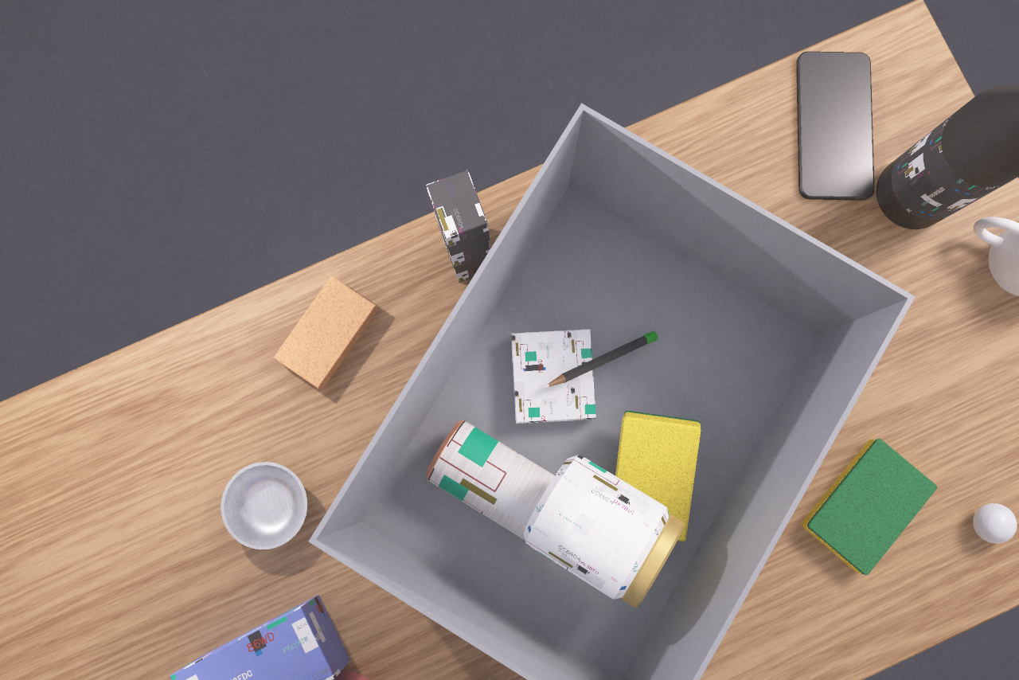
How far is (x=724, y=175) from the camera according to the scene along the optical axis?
3.204 feet

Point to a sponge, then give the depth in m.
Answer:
[660,459], 0.877 m

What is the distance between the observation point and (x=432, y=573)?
34.71 inches

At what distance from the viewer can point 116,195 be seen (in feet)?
5.797

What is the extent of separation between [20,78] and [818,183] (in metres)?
1.524

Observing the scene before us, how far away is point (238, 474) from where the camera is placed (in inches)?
36.01

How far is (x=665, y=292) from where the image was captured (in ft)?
3.144

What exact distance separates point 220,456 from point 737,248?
0.534m

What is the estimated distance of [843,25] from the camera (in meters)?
1.803

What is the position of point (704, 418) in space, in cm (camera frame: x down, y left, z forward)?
(7.7, -19.2, 94.2)

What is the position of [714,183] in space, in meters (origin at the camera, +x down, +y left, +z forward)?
(-0.123, -0.161, 0.749)

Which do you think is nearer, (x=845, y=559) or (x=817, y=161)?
(x=845, y=559)

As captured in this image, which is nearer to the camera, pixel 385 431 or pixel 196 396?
pixel 385 431

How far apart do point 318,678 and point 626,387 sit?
15.48 inches

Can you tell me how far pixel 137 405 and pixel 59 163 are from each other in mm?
1027

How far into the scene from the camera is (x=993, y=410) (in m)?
0.945

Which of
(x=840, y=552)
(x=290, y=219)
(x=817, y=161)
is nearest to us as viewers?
(x=840, y=552)

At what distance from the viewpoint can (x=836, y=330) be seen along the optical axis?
0.895 m
